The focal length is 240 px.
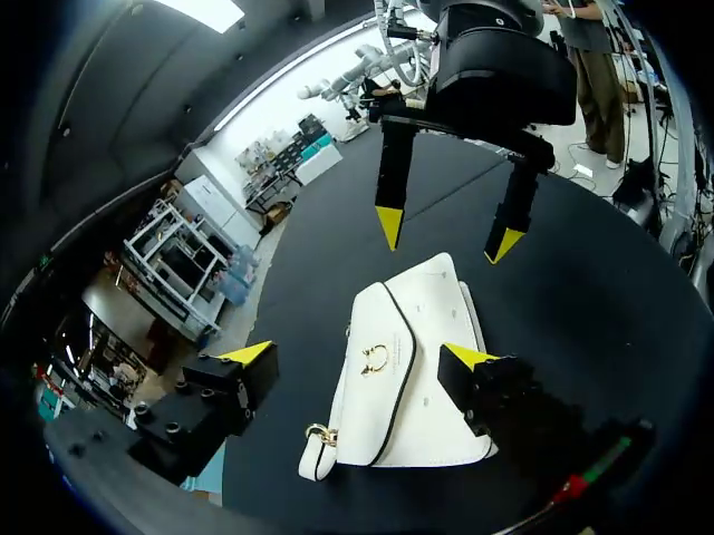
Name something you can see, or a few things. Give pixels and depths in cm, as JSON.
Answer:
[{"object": "small gold clasp", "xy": [376, 357], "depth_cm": 21.3}]

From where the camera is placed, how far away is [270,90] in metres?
3.82

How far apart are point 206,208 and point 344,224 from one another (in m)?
4.32

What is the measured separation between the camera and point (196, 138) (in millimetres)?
3665

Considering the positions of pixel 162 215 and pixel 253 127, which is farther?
pixel 253 127

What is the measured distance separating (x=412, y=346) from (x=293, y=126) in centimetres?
540.1

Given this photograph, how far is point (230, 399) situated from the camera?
62mm

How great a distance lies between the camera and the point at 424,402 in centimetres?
15.2

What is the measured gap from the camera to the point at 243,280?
3.31m

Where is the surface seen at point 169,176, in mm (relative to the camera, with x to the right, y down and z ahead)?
(-4135, -1972, 3707)

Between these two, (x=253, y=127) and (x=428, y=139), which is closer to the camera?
(x=428, y=139)

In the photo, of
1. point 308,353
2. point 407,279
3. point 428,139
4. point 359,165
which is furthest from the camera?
point 359,165

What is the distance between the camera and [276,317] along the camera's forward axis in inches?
19.54

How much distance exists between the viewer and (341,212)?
2.281 feet

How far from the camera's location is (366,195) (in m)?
0.68

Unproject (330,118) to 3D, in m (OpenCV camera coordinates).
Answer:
(-0.555, -3.179, 4.372)

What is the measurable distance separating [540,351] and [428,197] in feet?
1.23

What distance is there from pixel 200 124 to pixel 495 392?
565.6cm
